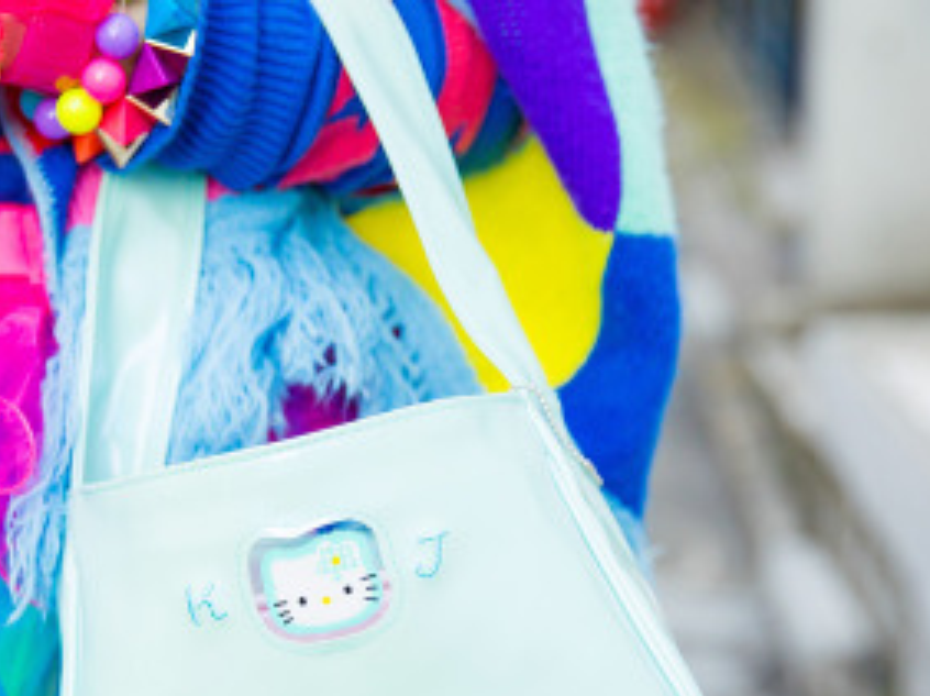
Hey, how wide's the hello kitty face applique? Answer: Somewhere near 53 millimetres.
real length of the beaded bracelet at x=117, y=94? Answer: close to 76 millimetres
What depth would a depth sensor at the camera report for the hello kitty face applique? Answer: Looks like 992 millimetres.
